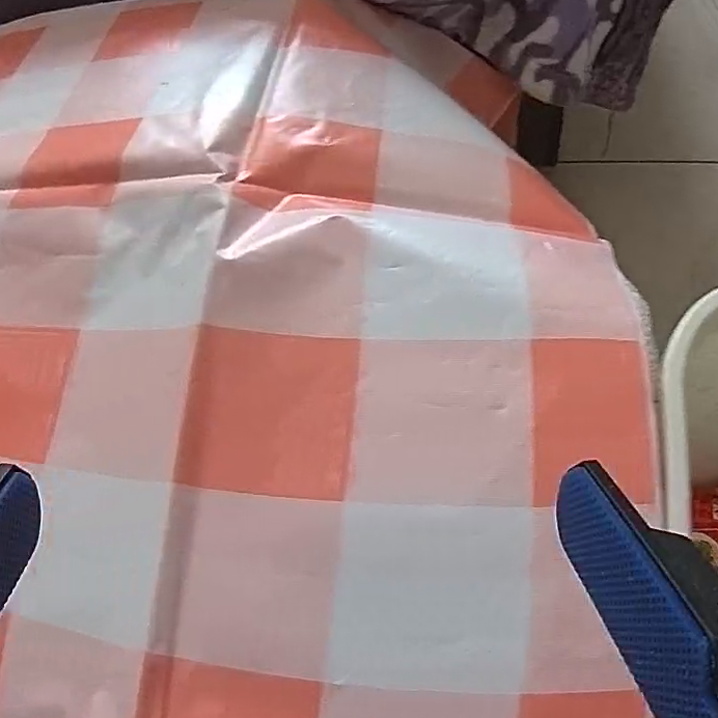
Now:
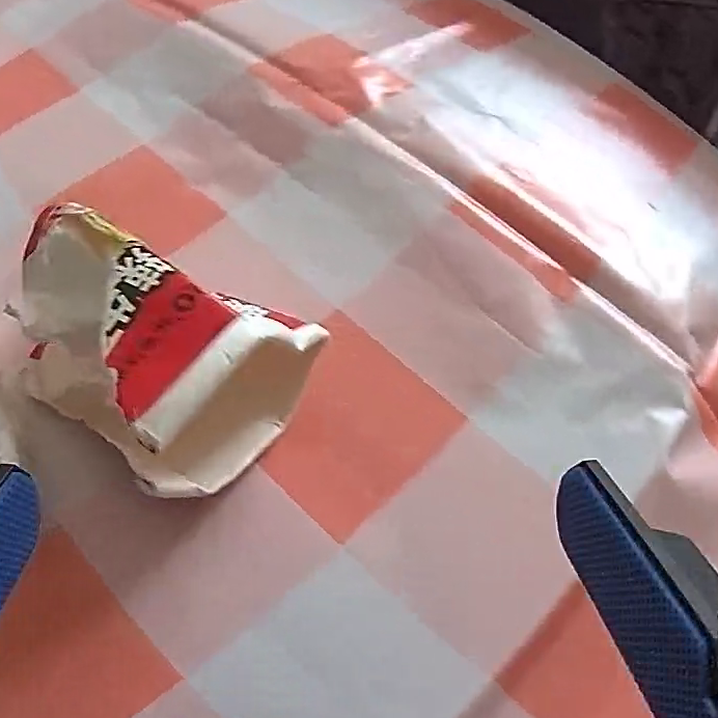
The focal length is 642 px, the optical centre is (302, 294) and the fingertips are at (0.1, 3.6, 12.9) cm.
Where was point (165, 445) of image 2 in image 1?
out of view
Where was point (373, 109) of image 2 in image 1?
out of view
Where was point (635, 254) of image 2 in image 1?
[154, 129]
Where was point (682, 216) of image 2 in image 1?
[191, 69]
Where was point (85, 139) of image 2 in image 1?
out of view
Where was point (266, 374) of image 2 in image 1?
out of view
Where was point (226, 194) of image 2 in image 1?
out of view
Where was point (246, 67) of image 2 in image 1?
out of view
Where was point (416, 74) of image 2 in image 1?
out of view
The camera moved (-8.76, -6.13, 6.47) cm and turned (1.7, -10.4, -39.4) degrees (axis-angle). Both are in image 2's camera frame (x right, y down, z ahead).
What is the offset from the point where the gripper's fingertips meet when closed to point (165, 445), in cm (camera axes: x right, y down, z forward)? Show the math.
Same point in image 1: out of view, so can't triangulate
Depth: about 11.8 cm
Right of the camera = (x - centre x) * depth / focal length = (165 - 302) * 11.8 / 642 = -2.5 cm
Down from the camera = (y - centre y) * depth / focal length = (445 - 294) * 11.8 / 642 = 2.8 cm
Offset = (right, down, depth) - fingertips = (-2.5, 2.8, 11.8) - (0.1, 3.6, 12.9) = (-2.6, -0.8, -1.1) cm
Is that point where the fingertips would close? maybe
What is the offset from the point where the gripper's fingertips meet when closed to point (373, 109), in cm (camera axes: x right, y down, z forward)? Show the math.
Same point in image 1: out of view, so can't triangulate
Depth: about 26.1 cm
Right of the camera: about 3.0 cm
Down from the camera: about -7.8 cm
Offset = (right, down, depth) - fingertips = (3.0, -7.8, 26.1) - (0.1, 3.6, 12.9) = (2.9, -11.4, 13.2) cm
Is that point where the fingertips would close? no
